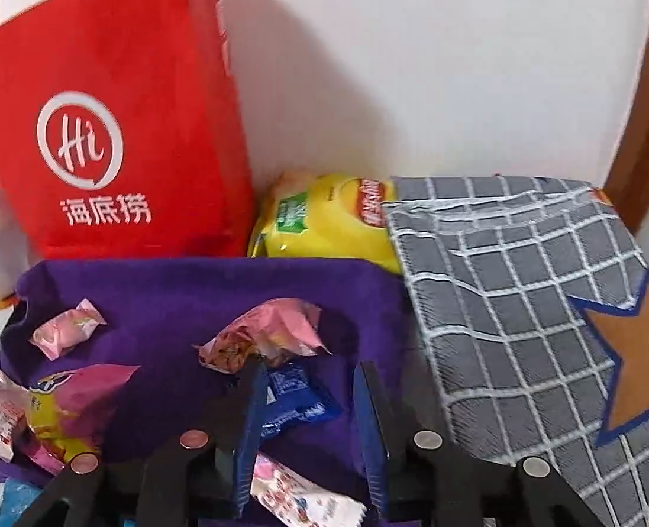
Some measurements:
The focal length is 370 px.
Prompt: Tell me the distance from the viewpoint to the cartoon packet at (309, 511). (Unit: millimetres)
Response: 144 millimetres, roughly.

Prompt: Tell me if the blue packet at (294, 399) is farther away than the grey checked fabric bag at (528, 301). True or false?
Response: False.

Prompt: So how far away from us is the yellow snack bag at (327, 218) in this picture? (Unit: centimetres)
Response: It's roughly 32 centimetres from the lens.

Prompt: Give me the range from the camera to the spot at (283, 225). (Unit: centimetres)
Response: Roughly 31 centimetres from the viewpoint.

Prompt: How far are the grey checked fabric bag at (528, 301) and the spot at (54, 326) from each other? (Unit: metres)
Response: Straight line: 0.39 metres.

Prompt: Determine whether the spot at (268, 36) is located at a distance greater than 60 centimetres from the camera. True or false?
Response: False.

